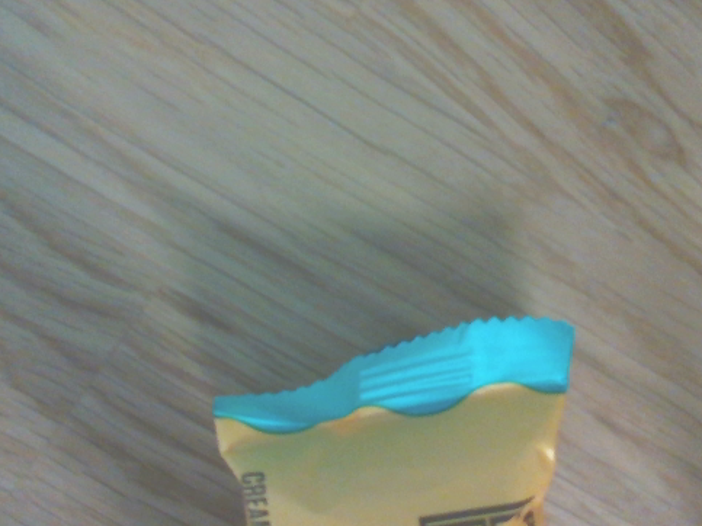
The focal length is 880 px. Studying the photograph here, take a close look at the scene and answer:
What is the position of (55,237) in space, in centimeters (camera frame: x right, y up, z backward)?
(-4.7, 0.4, -13.8)

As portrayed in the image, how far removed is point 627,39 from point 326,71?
0.052 meters

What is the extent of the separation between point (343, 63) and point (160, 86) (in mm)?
30

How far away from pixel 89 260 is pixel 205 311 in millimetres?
20

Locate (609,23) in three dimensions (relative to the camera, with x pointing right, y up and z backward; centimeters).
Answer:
(4.4, 4.1, -15.0)

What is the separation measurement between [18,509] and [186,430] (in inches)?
1.13

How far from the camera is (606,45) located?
15.0cm

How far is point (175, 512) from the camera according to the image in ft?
0.476

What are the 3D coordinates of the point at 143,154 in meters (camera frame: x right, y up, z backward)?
(-0.033, 0.017, -0.140)

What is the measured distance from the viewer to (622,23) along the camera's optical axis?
5.93 inches

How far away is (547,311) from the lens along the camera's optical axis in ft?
0.500

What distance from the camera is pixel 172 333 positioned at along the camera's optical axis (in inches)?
5.62

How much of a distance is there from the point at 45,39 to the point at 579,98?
88 millimetres

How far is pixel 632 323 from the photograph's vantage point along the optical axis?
0.509ft

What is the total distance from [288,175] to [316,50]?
21 mm

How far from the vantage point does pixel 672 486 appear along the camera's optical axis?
0.159 m

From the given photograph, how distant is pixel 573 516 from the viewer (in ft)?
0.514

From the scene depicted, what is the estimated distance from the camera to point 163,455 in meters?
0.144
